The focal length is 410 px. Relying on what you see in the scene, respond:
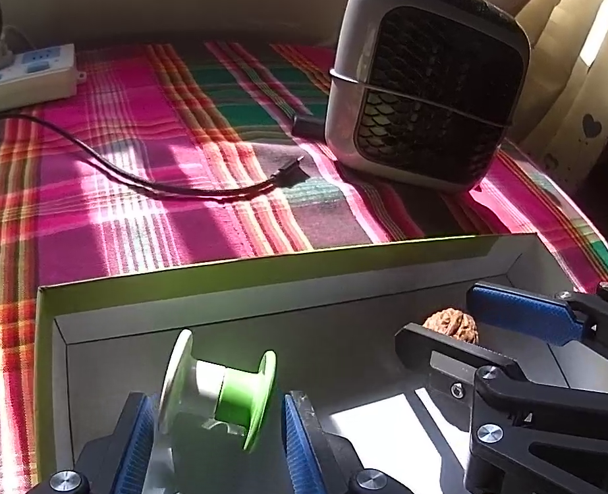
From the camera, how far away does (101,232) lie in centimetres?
17.4

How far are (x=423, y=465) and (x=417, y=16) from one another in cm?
20.9

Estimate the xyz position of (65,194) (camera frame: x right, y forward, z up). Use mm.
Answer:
(-124, 188, 31)

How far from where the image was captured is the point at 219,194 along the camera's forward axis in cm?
21.1

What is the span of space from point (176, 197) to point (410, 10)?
0.530 ft

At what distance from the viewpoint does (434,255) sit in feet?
0.58

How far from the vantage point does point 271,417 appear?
134mm

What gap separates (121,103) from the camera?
10.68 inches

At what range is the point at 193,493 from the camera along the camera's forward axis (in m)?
0.11

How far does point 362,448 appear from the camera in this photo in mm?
134

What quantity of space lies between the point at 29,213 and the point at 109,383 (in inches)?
4.23

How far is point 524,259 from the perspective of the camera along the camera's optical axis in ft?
0.70

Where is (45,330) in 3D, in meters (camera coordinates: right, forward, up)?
(-0.078, 0.104, -0.024)

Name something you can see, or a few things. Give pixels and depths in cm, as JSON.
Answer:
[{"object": "spool", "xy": [219, 394], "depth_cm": 10.6}]

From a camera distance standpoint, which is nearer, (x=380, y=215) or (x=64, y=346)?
(x=64, y=346)

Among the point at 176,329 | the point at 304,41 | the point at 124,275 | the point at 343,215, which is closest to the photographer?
the point at 124,275

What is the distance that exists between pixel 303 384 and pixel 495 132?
19.3cm
